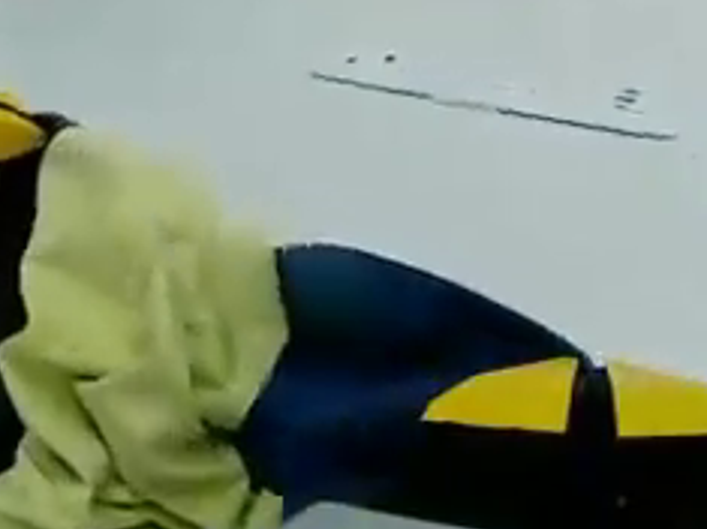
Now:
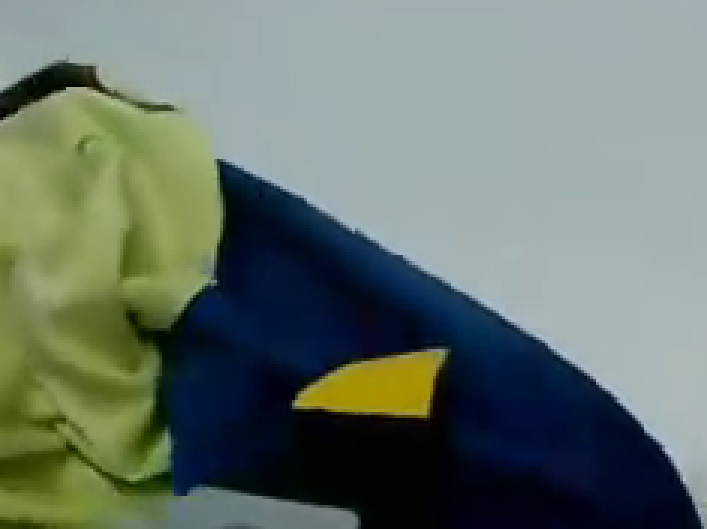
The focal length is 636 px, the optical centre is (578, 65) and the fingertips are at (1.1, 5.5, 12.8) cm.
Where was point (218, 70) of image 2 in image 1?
[296, 208]
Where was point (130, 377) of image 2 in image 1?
[203, 455]
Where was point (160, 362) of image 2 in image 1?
[232, 447]
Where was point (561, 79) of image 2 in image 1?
[621, 275]
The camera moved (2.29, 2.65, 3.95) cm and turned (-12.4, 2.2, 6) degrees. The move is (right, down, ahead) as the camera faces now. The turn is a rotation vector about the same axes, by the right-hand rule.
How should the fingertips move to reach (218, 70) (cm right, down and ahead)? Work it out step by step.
Match in image 1: (296, 208)
Lens distortion: too large to triangulate
Depth by eye ≈ 29.6 cm
Right of the camera ≈ -18.9 cm
Down from the camera ≈ 0.3 cm
From the fingertips = (right, down, depth) − fingertips = (-18.9, 0.3, 29.6) − (1.1, 5.5, 12.8) = (-20.0, -5.2, 16.8) cm
Between the fingers? no
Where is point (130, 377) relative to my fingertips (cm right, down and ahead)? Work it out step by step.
Match in image 1: (203, 455)
Lens distortion: too large to triangulate
Depth by eye ≈ 13.4 cm
Right of the camera ≈ -13.0 cm
Down from the camera ≈ 9.1 cm
From the fingertips = (right, down, depth) − fingertips = (-13.0, 9.1, 13.4) − (1.1, 5.5, 12.8) = (-14.1, 3.6, 0.6) cm
Between the fingers? no
